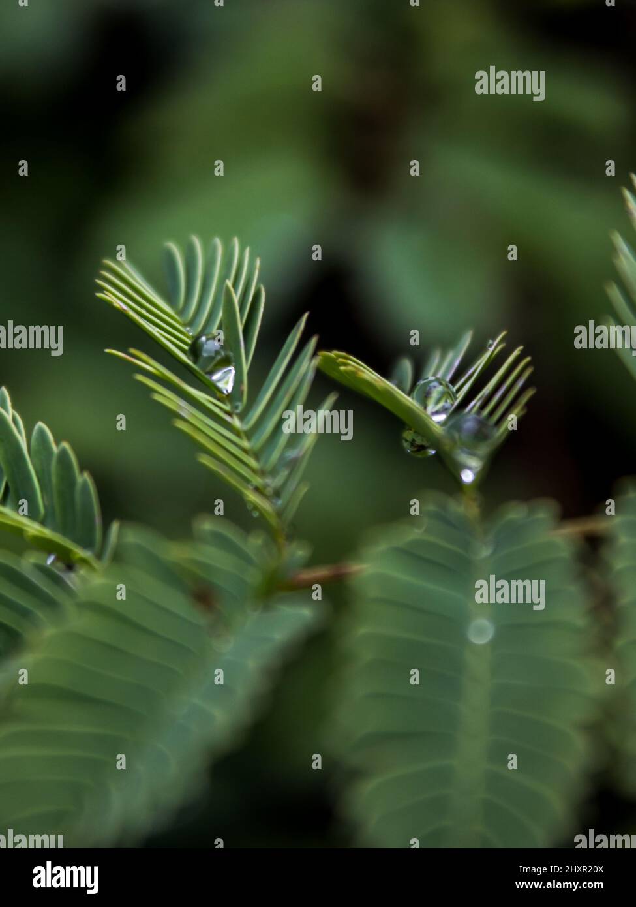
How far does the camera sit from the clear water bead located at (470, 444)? 3.3 inches
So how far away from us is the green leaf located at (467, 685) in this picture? 2.9 inches
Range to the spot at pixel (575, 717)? 2.8 inches
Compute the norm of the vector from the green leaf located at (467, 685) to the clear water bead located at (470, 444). 0.7 inches
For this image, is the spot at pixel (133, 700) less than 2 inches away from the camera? No
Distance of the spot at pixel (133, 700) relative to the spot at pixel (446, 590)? 0.7 inches
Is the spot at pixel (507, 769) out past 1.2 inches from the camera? Yes
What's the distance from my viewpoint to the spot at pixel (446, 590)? 3.0 inches
